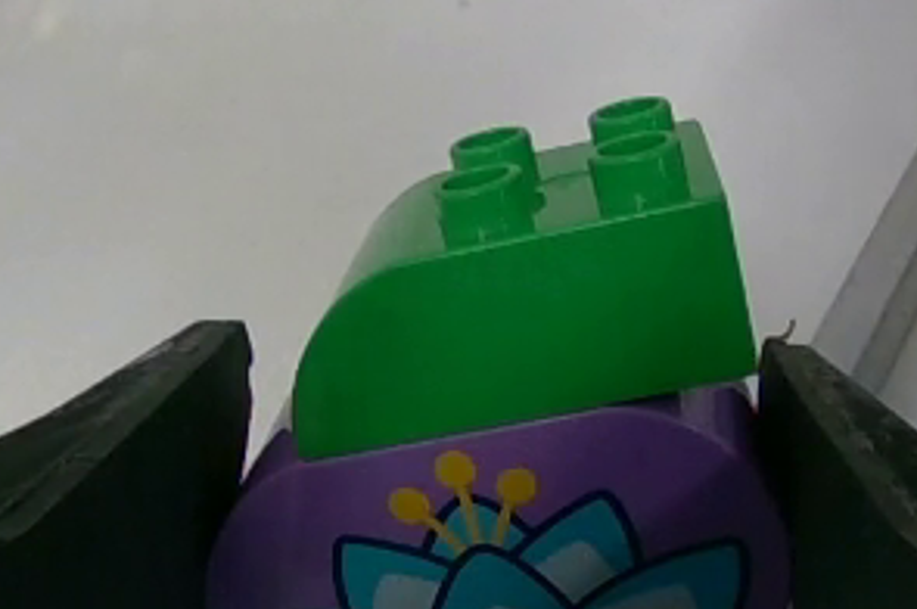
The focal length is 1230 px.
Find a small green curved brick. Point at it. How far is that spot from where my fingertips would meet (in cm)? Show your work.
Where the fingertips would meet: at (497, 368), depth ≈ 14.9 cm
Small green curved brick: at (564, 281), depth ≈ 11.8 cm
Ahead = object depth - fingertip depth = 11.8 - 14.9 = -3.1 cm
Right of the fingertips ≈ 0.8 cm
Down from the fingertips ≈ -1.2 cm
Total distance = sqrt(ahead^2 + right^2 + down^2) = sqrt((-3.1)^2 + 0.8^2 + (-1.2)^2) = 3.4 cm
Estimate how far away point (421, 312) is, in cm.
11.9
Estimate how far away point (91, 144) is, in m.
0.340
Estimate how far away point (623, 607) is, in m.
0.129
